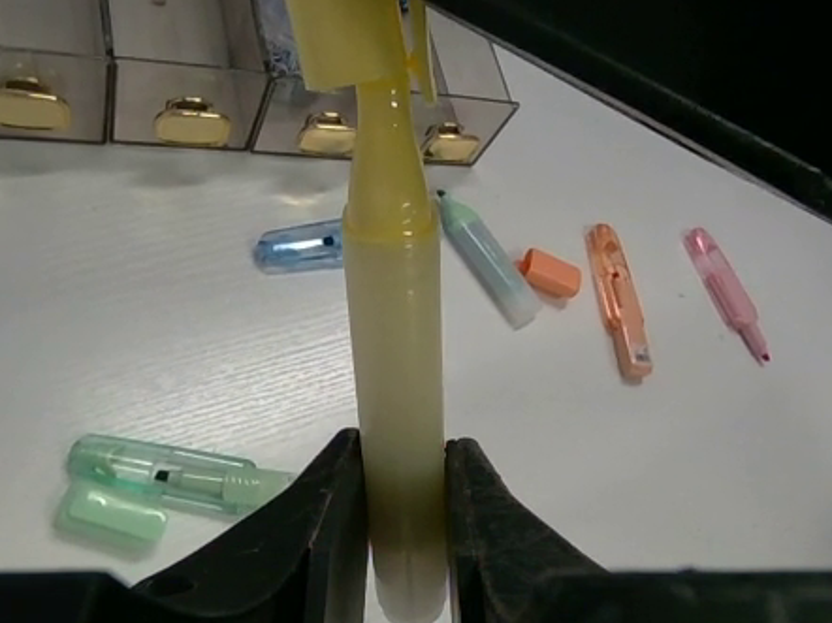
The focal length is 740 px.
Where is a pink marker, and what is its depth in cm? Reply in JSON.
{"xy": [727, 292], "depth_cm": 56.3}
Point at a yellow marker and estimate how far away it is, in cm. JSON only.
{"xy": [343, 8], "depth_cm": 9.2}
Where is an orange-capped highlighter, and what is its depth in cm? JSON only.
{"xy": [624, 319], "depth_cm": 50.4}
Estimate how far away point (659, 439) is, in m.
0.492
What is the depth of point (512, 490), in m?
0.431
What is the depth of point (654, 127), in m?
0.090
